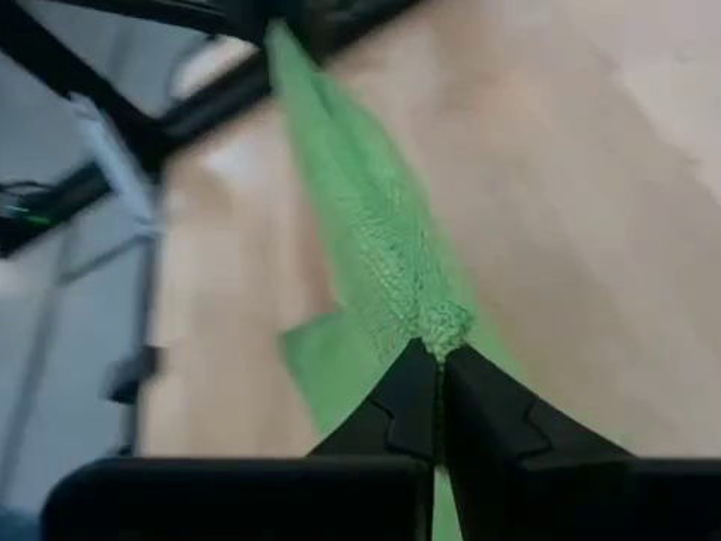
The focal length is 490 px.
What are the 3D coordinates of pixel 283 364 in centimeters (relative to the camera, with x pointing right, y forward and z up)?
(-5.4, 34.4, -6.6)

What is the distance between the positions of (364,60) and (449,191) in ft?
0.669

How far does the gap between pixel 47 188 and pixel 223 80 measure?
11.15 inches

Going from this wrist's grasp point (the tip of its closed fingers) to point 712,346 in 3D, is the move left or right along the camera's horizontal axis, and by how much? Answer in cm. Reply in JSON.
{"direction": "right", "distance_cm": 15.0}

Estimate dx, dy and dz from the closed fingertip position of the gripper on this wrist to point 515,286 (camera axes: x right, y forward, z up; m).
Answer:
(0.076, 0.176, 0.010)

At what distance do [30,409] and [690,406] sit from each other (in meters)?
2.251

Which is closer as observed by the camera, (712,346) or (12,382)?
(712,346)

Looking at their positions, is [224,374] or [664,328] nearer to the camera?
[664,328]

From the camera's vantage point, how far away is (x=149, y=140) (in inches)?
21.64

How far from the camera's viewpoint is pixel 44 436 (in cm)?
178.5

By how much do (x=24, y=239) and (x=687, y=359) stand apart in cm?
72.2

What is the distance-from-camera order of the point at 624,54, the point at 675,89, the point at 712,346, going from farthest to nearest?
the point at 624,54 > the point at 675,89 > the point at 712,346

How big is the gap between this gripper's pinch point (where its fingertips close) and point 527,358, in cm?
17.3

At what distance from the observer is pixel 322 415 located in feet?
1.004

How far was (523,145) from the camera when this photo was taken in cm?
33.0

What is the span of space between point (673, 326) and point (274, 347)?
251 millimetres

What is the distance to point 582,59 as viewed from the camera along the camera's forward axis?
1.115 feet

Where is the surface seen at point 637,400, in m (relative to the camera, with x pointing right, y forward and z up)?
(0.133, 0.225, -0.062)

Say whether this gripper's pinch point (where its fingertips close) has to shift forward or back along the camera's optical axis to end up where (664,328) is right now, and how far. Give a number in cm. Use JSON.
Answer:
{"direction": "forward", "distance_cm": 12.5}

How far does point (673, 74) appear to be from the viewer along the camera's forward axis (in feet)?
0.976

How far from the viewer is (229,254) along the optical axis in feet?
1.421

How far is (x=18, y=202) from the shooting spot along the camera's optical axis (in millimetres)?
631

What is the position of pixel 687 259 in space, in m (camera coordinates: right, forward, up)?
(0.170, 0.243, 0.006)

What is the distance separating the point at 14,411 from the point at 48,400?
209 mm

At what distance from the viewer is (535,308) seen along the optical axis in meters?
0.272

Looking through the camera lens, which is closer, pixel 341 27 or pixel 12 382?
pixel 341 27

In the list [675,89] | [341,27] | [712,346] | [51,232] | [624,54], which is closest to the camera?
[712,346]
